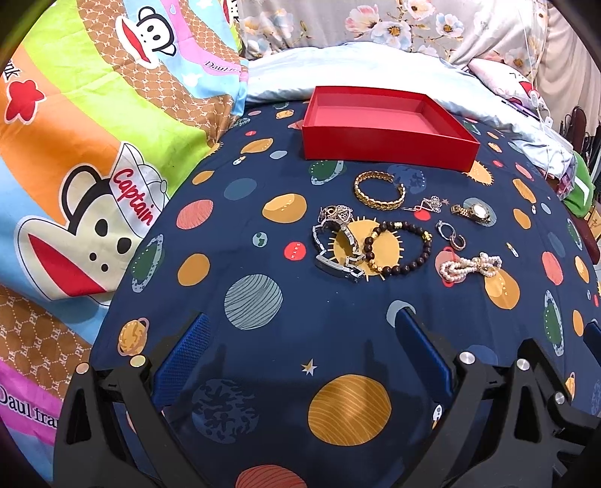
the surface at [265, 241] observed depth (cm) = 21.2
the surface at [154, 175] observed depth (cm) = 25.5
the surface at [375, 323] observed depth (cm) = 15.7
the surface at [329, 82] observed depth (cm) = 44.6
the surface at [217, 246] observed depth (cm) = 21.4
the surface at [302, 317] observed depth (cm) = 16.6
